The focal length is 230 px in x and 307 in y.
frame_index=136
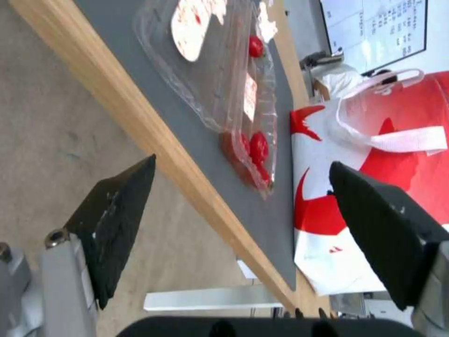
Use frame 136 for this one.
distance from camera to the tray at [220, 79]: 26 centimeters
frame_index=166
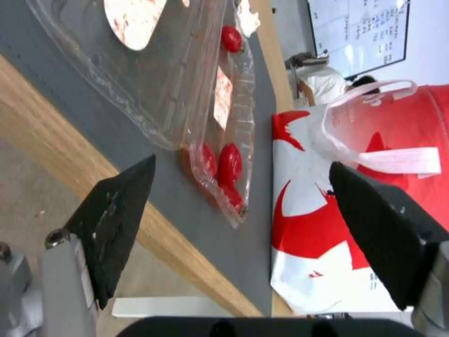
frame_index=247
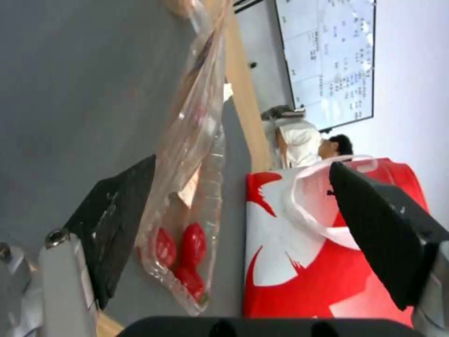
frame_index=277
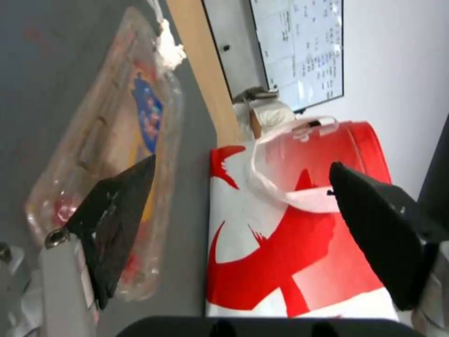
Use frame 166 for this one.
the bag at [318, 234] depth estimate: 35 centimeters
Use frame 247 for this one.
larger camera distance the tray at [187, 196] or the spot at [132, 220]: the tray at [187, 196]
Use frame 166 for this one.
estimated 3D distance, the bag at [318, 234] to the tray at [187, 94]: 26 centimeters
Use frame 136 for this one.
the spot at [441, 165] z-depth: 31 centimeters
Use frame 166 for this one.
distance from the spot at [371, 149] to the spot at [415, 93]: 8 centimeters
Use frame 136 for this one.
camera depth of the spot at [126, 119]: 17 centimeters
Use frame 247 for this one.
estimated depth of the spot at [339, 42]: 267 centimeters
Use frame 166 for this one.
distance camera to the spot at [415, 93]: 32 centimeters
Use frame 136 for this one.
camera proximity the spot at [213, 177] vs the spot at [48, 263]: the spot at [48, 263]
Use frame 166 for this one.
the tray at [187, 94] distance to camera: 20 centimeters
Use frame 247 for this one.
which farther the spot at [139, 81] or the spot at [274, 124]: the spot at [274, 124]
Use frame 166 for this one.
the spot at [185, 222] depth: 20 centimeters
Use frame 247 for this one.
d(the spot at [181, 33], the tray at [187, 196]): 18 centimeters
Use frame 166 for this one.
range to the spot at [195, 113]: 19 centimeters
